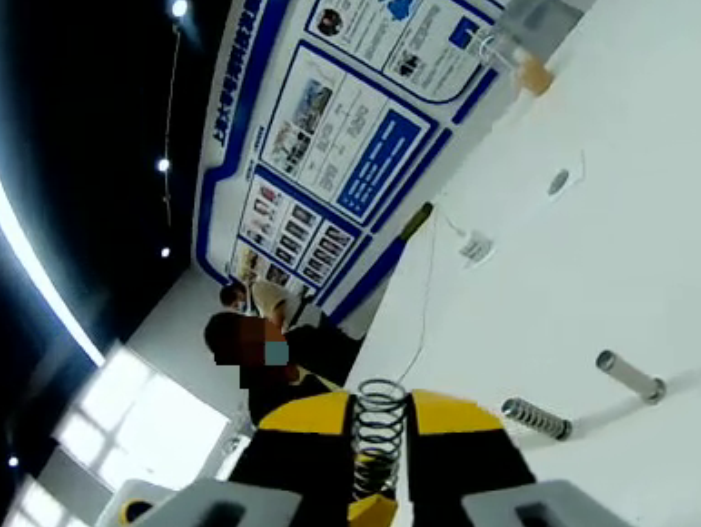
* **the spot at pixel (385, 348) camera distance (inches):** 31.0
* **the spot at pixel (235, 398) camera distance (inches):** 174.6
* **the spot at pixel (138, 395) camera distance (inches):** 157.0
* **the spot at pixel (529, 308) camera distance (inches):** 14.5
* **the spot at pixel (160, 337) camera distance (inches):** 175.3
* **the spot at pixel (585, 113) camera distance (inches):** 17.9
